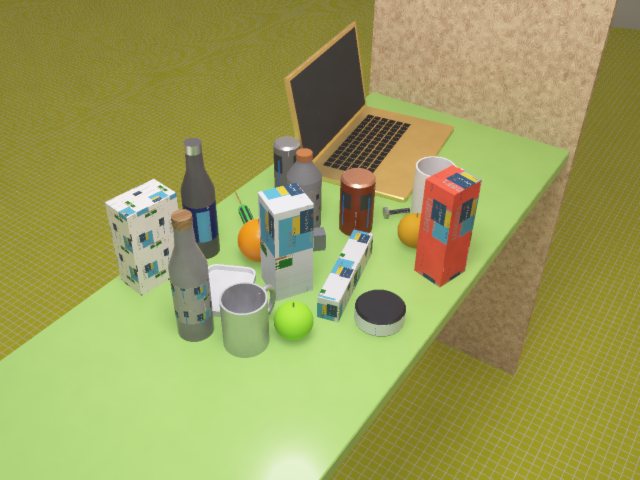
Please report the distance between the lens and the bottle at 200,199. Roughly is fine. The bottle at 200,199 sits about 1.22 m away.
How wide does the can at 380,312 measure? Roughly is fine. Around 0.08 m across.
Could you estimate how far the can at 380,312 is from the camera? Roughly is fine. It's roughly 1.15 m from the lens.
